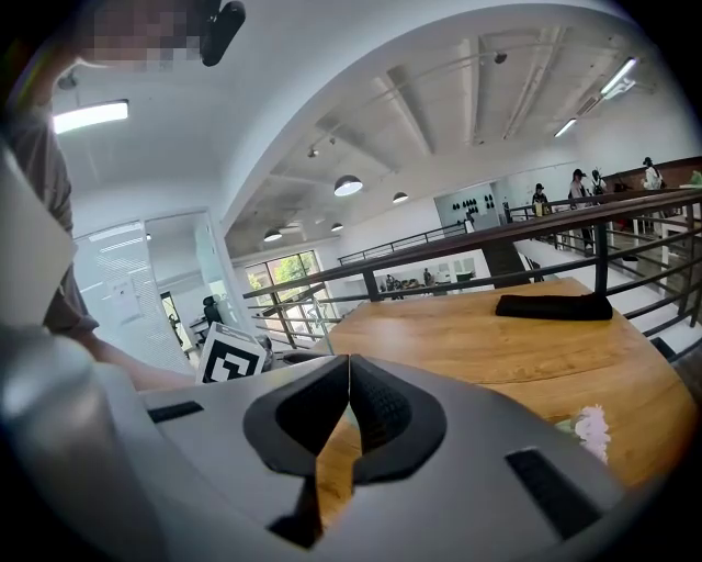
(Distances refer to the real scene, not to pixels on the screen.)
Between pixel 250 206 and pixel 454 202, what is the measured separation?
287.71 inches

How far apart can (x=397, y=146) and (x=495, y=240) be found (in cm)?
501.0

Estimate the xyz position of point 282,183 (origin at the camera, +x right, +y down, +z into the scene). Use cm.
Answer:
(-195.3, -260.4, 405.3)

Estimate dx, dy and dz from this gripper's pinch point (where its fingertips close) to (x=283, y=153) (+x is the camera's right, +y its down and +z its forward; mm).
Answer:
(-588, -1124, 1064)

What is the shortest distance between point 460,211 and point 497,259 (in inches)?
130.92

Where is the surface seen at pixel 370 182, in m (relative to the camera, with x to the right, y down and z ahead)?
(0.650, -3.511, 5.639)

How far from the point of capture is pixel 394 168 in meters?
5.188

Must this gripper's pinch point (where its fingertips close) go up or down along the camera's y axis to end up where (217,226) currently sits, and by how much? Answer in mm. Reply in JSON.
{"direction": "up", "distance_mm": 753}

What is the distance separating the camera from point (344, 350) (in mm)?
531

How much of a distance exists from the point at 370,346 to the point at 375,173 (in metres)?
5.983

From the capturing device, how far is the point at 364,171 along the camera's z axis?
4767 millimetres

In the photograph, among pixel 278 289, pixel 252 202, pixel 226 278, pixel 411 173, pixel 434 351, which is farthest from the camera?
pixel 411 173

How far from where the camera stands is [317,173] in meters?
4.156

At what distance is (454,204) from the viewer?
18.939ft

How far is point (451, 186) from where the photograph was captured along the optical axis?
487.0 cm

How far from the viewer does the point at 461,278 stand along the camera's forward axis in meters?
6.144

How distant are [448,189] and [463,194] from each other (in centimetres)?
124.8

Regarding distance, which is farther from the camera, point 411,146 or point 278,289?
point 411,146

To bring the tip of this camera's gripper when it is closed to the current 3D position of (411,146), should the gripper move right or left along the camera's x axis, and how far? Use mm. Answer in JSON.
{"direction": "right", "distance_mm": 1785}

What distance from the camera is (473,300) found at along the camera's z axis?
52.8 centimetres

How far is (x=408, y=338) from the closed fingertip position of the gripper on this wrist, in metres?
0.432

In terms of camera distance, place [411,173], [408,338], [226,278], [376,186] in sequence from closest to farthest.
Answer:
[408,338] → [226,278] → [411,173] → [376,186]

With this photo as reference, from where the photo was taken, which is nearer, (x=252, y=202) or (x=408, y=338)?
(x=408, y=338)

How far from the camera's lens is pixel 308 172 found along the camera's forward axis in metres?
3.978

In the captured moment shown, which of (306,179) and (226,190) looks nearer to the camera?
(226,190)

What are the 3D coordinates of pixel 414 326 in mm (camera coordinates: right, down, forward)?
(207, 166, 528)

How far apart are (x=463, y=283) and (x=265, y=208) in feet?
18.599
